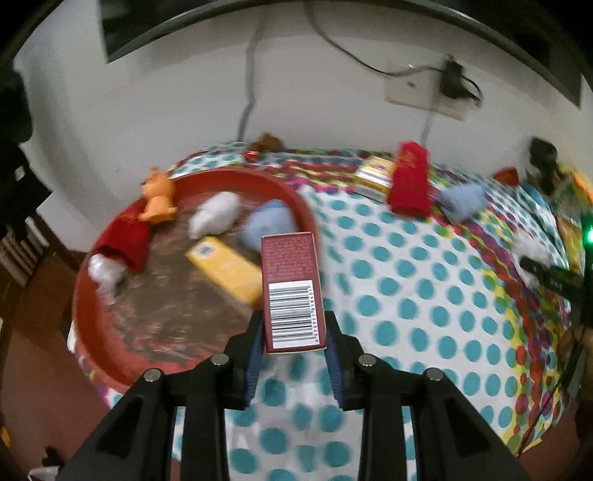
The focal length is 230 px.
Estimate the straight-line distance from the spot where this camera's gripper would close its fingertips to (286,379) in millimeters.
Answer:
81

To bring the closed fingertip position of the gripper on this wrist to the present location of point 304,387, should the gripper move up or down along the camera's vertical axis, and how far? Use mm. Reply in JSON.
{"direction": "down", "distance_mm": 74}

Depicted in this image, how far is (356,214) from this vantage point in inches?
11.65

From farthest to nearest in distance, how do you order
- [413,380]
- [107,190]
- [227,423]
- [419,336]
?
[107,190], [419,336], [227,423], [413,380]

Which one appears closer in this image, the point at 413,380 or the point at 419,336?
the point at 413,380

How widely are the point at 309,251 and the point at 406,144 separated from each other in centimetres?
26.1

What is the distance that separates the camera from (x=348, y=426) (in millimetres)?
140

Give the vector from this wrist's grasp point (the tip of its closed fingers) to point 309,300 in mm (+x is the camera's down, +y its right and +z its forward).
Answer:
(-13, 8, -22)

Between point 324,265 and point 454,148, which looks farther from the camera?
point 454,148

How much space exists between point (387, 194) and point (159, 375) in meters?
0.317

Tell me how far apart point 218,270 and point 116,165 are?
0.662m

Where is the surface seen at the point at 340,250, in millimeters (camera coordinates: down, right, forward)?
(-6, 55, 258)

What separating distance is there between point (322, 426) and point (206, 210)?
0.869ft

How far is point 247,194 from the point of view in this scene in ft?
1.093

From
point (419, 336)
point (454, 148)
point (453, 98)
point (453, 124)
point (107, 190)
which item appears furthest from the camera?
point (107, 190)

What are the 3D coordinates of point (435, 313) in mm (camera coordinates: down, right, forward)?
(60, 146, 195)

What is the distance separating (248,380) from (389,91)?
45.4 centimetres

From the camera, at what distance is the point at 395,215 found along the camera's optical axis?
0.290 m

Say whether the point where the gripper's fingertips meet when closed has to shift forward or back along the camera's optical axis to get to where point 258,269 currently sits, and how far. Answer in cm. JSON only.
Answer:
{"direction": "forward", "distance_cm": 5.2}

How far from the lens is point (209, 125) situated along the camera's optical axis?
0.416 meters

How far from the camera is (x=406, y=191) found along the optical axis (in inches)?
10.35

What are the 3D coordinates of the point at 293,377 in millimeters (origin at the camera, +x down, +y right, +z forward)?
(103, 1, 171)

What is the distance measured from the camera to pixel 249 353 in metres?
0.080

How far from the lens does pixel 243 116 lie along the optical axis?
0.395m

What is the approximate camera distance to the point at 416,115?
328 millimetres

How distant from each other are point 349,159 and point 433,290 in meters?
0.290

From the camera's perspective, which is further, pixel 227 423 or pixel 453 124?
pixel 453 124
